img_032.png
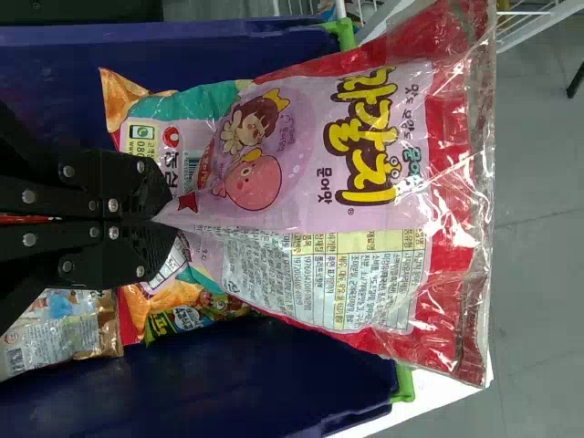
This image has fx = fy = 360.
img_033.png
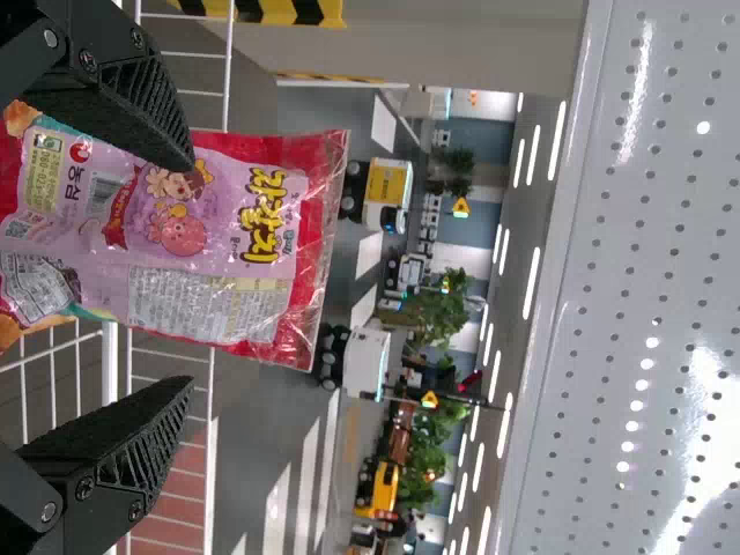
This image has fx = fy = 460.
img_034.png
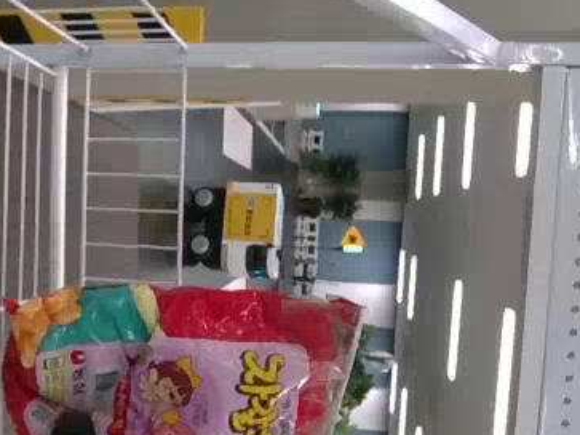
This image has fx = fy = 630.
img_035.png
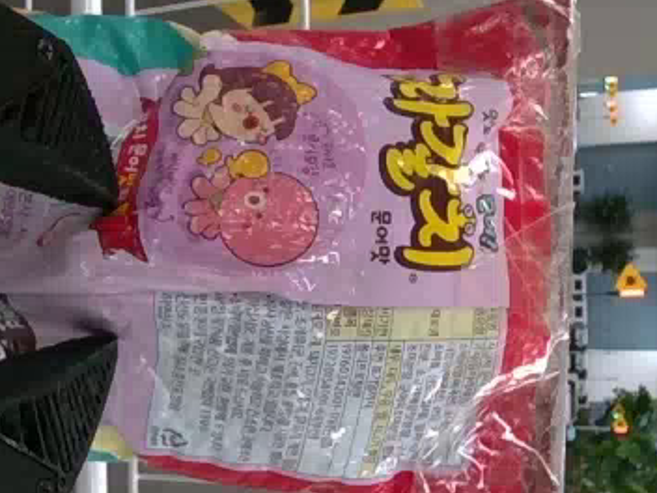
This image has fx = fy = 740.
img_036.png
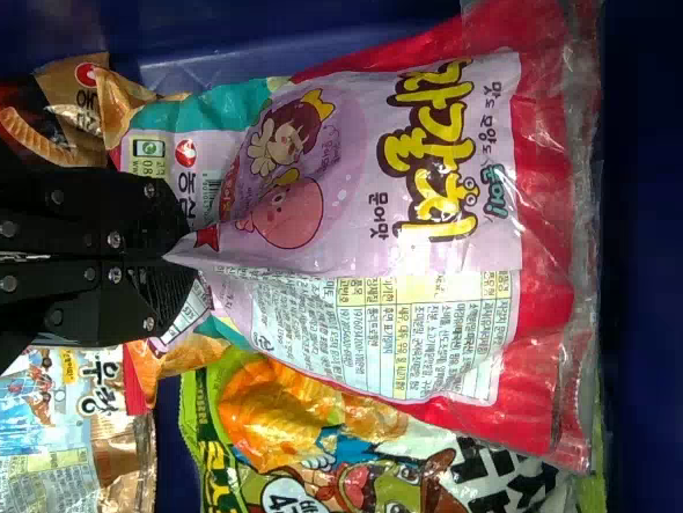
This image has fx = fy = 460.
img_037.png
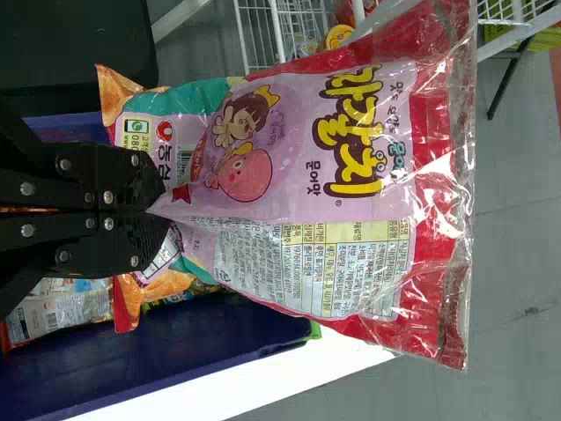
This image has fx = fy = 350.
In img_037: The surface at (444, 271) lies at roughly 14.9 cm from the camera.
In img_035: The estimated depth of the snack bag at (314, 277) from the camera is 19.3 cm.
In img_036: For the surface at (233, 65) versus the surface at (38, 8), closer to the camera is the surface at (38, 8).
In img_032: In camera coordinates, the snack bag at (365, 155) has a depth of 12.7 cm.
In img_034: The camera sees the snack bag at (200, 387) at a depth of 35.2 cm.
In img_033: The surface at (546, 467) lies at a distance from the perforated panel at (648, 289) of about 15.0 cm.
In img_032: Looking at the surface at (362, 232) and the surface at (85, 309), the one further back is the surface at (85, 309).
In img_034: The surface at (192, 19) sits 148.2 cm from the camera.
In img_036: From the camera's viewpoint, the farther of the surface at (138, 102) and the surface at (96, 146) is the surface at (96, 146).
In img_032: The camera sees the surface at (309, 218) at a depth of 12.7 cm.
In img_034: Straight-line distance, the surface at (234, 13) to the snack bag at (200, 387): 127.7 cm.
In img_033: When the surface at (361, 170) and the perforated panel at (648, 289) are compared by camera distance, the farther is the surface at (361, 170).
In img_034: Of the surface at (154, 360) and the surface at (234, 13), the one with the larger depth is the surface at (234, 13).
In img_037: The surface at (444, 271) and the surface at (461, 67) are 8.7 cm apart.
